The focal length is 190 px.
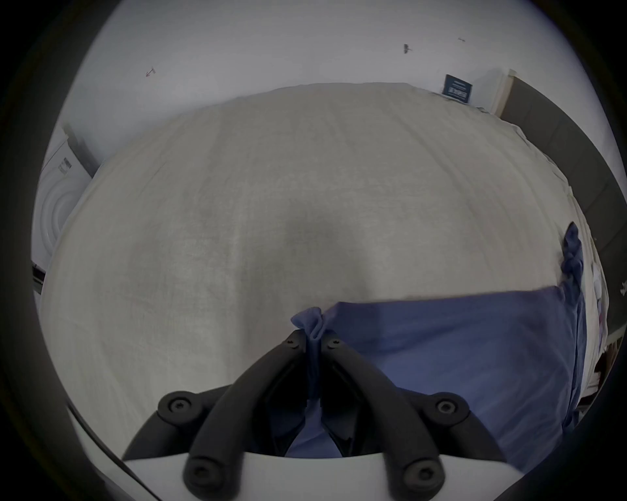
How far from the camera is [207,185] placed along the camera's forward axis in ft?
0.628

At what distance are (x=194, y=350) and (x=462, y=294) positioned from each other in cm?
22.0

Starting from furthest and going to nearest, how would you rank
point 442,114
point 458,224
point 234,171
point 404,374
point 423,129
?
point 442,114 → point 423,129 → point 234,171 → point 458,224 → point 404,374

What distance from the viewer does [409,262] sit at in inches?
5.34

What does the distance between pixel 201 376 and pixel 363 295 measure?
0.450ft

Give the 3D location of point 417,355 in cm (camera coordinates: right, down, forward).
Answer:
(7.2, 7.3, 10.3)

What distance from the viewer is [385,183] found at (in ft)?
0.581

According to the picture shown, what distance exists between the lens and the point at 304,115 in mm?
273

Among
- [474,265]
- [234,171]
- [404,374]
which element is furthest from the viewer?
[234,171]

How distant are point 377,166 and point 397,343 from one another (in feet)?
0.595

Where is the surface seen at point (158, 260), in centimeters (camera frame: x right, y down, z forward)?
(-15.9, 1.0, 14.6)

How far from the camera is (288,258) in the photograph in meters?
0.142

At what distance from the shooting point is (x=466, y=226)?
0.490 ft

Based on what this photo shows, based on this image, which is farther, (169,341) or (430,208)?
(430,208)

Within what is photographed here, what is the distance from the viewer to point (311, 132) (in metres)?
0.235

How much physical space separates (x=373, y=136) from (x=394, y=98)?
28.8 centimetres

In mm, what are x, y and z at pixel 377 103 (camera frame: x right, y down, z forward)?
(138, -325, 308)

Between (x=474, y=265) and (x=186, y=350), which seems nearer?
(x=186, y=350)

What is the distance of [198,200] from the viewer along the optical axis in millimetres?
181

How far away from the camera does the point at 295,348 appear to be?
0.085m

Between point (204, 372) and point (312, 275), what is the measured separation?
11.2cm

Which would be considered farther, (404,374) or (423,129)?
(423,129)

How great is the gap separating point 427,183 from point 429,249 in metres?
0.091
